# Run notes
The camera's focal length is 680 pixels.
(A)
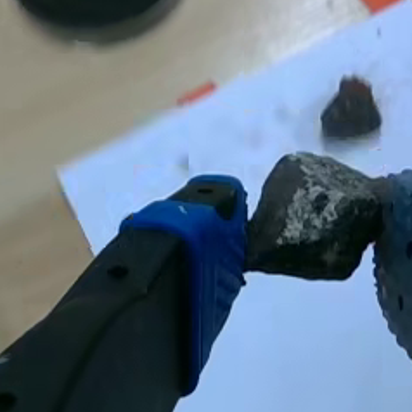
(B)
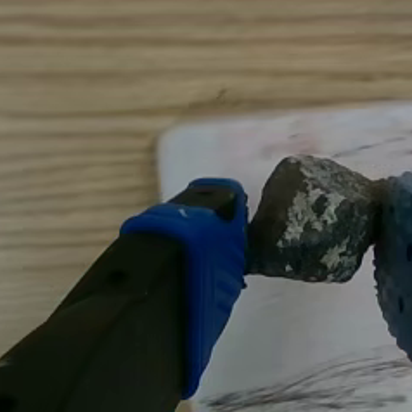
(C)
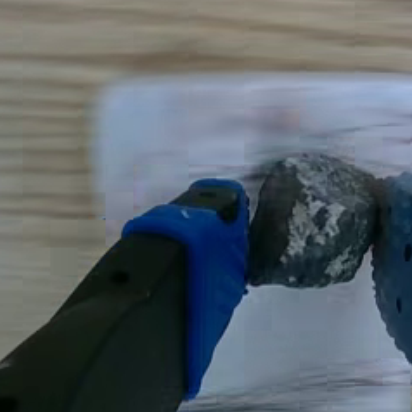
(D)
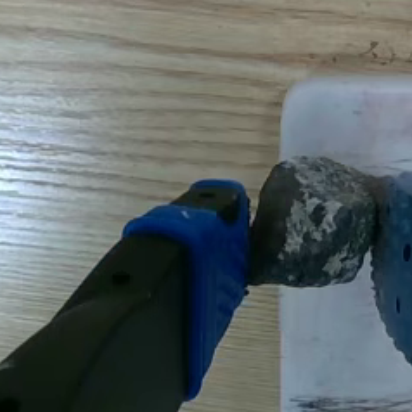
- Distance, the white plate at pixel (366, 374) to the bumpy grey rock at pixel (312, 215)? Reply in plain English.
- The white plate at pixel (366, 374) and the bumpy grey rock at pixel (312, 215) are 37 millimeters apart.
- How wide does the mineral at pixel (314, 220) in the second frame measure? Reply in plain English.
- The span of the mineral at pixel (314, 220) in the second frame from edge to edge is 22 millimeters.
